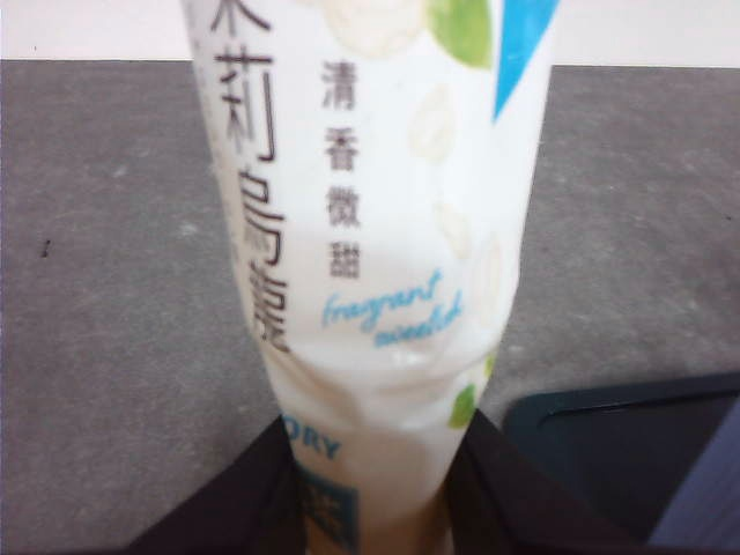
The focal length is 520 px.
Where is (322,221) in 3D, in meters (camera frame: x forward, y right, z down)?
(0.058, -0.006, -0.006)

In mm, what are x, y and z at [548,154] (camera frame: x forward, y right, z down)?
(445, 144, -105)

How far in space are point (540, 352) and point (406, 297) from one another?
0.23m

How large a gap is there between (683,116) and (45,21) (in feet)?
1.97

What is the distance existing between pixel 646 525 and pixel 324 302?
0.21m

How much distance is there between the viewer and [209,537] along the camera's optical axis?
7.0 cm

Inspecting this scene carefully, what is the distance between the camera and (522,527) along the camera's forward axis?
70mm

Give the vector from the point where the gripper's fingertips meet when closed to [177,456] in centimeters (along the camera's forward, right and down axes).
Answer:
(9.4, -8.4, 4.4)

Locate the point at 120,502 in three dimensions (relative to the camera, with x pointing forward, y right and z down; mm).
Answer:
(201, -98, 86)

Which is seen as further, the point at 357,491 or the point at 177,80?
the point at 177,80

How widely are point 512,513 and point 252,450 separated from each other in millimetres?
46

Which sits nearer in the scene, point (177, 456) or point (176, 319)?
point (177, 456)

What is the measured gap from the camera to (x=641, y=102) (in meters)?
0.55

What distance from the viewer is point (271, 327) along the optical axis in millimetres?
70

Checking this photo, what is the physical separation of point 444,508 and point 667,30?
637mm

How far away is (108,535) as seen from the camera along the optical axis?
0.19 m

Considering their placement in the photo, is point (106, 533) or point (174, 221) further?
point (174, 221)

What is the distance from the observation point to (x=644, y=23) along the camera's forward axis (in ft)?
1.83

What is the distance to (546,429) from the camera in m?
0.24

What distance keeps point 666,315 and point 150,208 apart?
1.065ft

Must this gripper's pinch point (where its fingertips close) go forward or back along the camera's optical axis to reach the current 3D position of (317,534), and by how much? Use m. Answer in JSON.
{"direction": "back", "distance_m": 0.029}

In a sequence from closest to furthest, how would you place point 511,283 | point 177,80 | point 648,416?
point 511,283 < point 648,416 < point 177,80

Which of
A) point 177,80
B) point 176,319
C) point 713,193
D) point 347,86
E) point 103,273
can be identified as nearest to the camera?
point 347,86

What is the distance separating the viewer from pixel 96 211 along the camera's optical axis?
33.4 cm

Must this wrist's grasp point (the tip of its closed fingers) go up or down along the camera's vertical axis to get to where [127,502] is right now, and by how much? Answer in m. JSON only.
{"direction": "down", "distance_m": 0.056}

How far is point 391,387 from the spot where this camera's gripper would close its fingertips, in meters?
0.06

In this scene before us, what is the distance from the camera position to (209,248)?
318mm
